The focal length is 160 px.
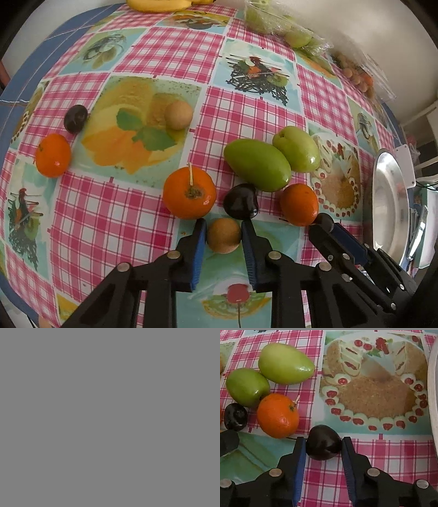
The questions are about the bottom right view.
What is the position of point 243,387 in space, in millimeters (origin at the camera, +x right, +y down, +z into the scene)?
(-75, -26, 128)

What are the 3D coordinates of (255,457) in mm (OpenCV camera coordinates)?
(-69, 38, 140)

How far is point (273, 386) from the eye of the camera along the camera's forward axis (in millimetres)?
159

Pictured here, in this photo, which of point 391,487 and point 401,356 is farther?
point 401,356

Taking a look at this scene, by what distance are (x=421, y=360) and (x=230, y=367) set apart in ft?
0.75

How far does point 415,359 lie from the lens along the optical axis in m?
0.15

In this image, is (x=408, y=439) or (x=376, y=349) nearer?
(x=408, y=439)

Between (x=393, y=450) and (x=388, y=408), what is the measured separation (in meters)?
0.04

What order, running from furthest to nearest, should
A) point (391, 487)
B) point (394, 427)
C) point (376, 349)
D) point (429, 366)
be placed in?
1. point (376, 349)
2. point (394, 427)
3. point (429, 366)
4. point (391, 487)

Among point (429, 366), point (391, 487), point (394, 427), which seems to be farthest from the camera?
point (394, 427)

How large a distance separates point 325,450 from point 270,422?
0.05 meters

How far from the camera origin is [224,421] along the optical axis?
13.7cm

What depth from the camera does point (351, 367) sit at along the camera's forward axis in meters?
0.15

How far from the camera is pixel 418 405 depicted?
0.445ft

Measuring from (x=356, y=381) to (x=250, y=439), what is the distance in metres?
0.12

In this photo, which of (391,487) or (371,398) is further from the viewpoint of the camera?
(371,398)

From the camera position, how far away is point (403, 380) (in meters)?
0.14

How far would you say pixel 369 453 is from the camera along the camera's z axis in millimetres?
131

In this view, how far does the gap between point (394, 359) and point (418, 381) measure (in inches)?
1.32

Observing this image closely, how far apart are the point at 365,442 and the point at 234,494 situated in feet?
0.34

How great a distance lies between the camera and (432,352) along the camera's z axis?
11.3cm

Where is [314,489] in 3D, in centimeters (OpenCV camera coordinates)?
(-1.1, 6.0, 12.7)

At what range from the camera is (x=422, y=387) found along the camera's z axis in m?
0.14
